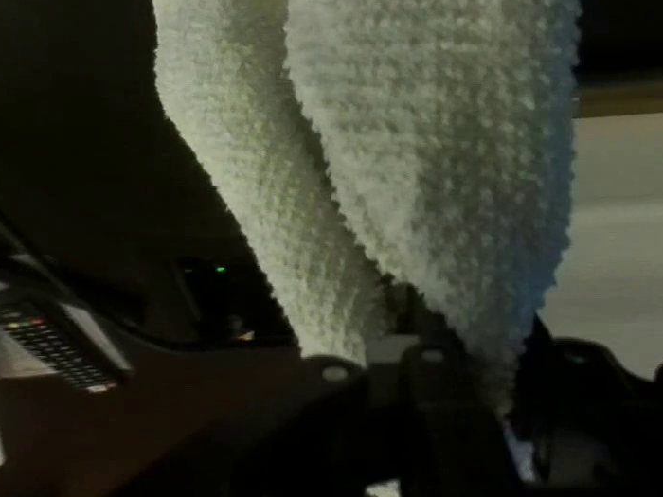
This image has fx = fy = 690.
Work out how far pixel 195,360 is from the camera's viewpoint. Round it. 68 centimetres.
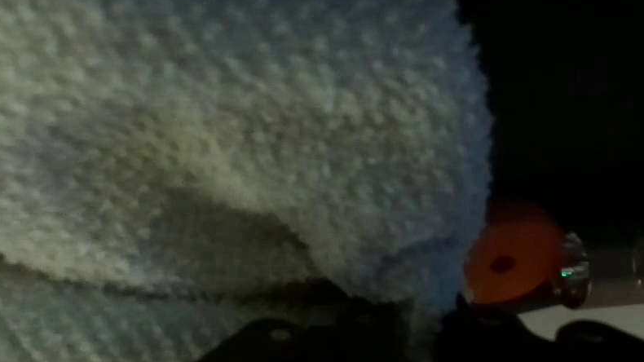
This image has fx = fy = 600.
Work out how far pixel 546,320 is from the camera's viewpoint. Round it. 19 centimetres.
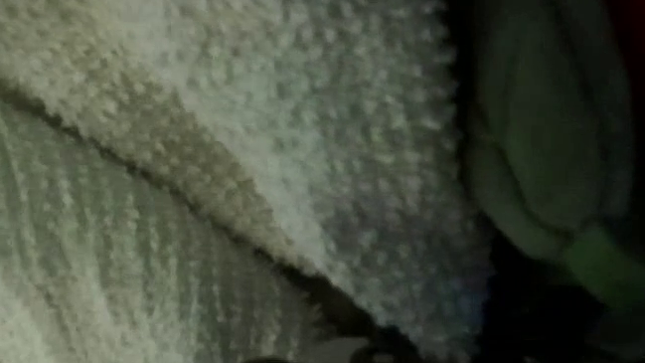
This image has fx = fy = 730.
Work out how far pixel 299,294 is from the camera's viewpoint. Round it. 16 centimetres.
